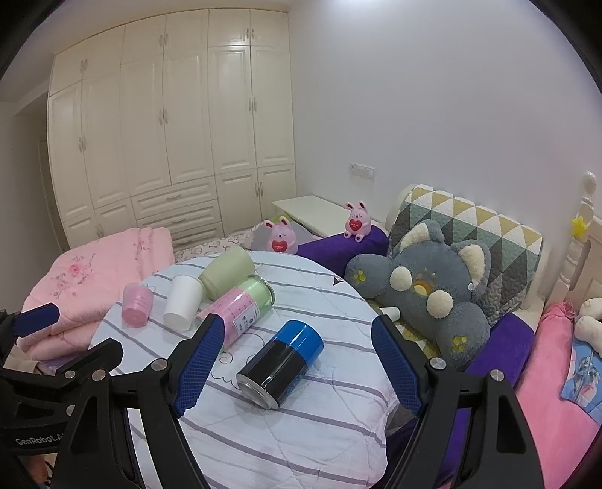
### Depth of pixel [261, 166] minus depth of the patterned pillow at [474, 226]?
136.3 centimeters

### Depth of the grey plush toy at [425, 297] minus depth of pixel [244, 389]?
44.0 centimeters

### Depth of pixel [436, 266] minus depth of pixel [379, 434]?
45.2 centimeters

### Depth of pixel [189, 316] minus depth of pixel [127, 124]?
-93.8 centimeters

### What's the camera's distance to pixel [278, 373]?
23.7 centimeters

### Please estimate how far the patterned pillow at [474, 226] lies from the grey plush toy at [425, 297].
34.1 centimeters

